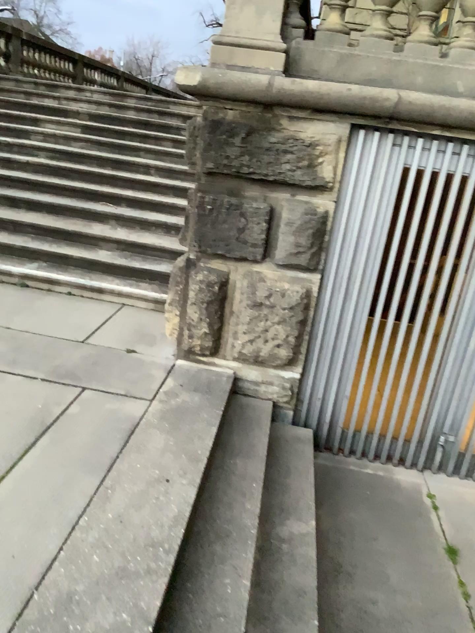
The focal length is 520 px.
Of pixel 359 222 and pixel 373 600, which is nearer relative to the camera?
pixel 373 600

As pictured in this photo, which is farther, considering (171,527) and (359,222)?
(359,222)

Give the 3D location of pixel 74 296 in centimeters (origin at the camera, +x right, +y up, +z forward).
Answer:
(-134, 11, 432)

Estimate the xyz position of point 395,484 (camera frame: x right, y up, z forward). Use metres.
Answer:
(1.04, -1.14, 3.43)

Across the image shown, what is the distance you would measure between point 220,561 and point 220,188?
2016 millimetres

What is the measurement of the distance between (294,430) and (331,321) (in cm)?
76

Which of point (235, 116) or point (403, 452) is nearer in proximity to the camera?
point (235, 116)

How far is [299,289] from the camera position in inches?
126

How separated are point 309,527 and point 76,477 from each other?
3.84 ft

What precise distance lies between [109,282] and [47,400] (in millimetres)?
1911

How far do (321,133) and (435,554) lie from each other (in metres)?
2.39

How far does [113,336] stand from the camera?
3719 mm

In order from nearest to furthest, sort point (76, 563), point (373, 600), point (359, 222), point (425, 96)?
point (76, 563), point (373, 600), point (425, 96), point (359, 222)

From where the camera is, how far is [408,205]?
312 cm

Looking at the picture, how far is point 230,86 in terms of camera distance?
9.39 ft

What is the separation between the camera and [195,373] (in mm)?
3373

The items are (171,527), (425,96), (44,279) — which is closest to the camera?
(171,527)

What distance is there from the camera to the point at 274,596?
219 cm

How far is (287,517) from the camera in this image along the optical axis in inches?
104

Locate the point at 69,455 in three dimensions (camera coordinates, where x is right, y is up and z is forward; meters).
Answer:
(-0.76, -0.66, 2.38)

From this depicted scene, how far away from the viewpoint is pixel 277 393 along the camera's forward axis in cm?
350

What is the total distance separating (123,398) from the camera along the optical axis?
2.93 metres

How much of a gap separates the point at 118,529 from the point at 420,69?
2.82 meters
